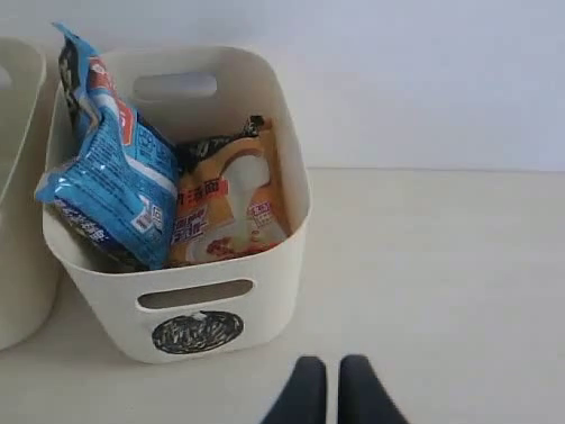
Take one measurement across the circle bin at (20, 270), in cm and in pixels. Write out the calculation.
Real span: about 25.7 cm
Opposite edges: (20, 42), (20, 340)
Span in pixels = 340 - 42 = 298 px
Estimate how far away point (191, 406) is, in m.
0.442
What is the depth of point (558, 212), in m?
0.605
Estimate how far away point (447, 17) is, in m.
0.478
